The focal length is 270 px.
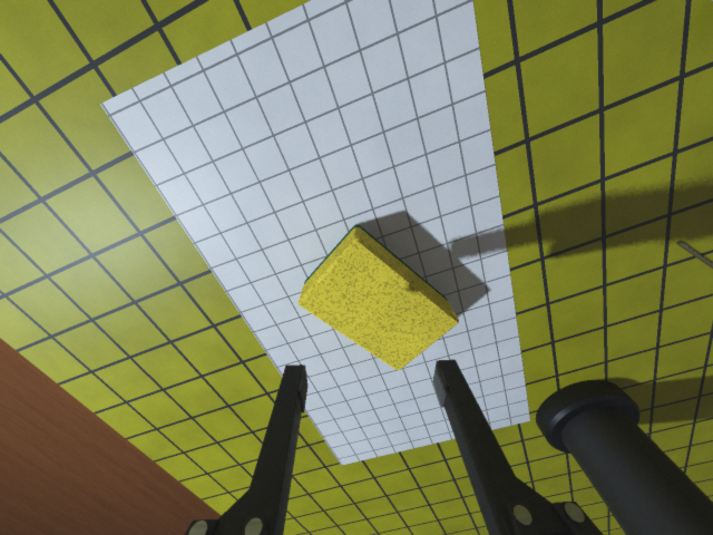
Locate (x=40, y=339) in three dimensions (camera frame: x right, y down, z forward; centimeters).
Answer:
(-27.7, 6.3, 24.0)

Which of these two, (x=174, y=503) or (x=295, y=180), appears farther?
(x=174, y=503)

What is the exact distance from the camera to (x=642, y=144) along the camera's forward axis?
17.9 centimetres

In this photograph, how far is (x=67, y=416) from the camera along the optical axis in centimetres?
119.1

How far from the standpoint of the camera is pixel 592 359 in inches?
10.24

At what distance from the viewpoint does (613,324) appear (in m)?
0.24

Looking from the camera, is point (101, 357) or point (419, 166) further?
point (101, 357)

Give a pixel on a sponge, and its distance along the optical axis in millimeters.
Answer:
[377,300], 189 millimeters

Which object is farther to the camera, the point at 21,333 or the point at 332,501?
the point at 332,501

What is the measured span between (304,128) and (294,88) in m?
0.02

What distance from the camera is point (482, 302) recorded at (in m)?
0.23

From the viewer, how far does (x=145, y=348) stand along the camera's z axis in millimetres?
246

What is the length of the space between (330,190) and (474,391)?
24.2 cm

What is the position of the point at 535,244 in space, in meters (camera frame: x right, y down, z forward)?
(0.136, -0.017, 0.209)

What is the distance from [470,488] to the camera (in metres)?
0.35

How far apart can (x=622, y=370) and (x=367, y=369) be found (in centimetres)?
25.0

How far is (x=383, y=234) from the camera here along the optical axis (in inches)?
7.99

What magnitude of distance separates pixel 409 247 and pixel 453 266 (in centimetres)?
4.0
